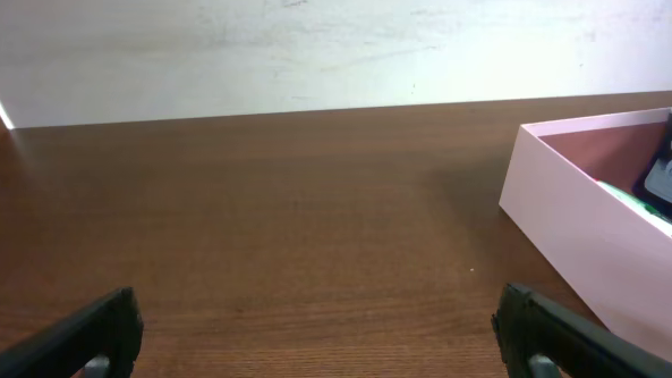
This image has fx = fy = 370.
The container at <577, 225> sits 279 mm from the camera.
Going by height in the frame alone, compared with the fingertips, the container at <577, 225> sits higher.
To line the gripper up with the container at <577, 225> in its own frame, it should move 196 mm right and 86 mm down.
